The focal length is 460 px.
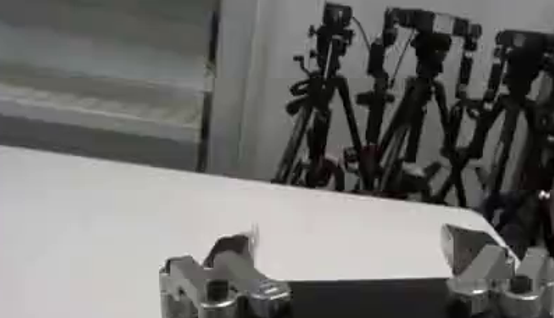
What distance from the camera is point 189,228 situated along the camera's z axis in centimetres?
52.2

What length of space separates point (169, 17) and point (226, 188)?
96.8 centimetres

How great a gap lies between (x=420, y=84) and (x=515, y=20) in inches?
25.19

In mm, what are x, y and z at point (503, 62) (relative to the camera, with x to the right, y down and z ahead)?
(688, -295, 1318)

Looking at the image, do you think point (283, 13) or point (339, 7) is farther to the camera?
point (283, 13)

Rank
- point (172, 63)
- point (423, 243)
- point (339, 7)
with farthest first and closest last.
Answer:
point (172, 63), point (339, 7), point (423, 243)

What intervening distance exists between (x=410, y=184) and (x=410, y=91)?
0.861 ft

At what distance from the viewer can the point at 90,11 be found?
1.454 metres

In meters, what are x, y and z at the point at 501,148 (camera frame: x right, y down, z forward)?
(0.609, -0.027, 1.183)

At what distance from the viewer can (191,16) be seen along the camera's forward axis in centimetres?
142.7

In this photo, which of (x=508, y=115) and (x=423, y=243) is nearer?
(x=423, y=243)

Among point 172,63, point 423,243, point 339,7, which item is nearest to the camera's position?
point 423,243

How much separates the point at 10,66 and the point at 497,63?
1468 mm

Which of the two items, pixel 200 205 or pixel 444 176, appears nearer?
pixel 200 205

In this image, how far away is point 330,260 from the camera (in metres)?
0.487

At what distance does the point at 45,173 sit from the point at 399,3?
1.292 meters

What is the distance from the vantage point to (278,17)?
1.579m

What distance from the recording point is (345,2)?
5.103 feet

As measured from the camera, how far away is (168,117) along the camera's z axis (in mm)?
1154

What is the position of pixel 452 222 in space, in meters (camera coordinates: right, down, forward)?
(0.239, 0.087, 0.606)

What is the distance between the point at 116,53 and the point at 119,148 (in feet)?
0.971

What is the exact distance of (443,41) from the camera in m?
1.151

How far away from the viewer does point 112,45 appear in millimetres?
1478
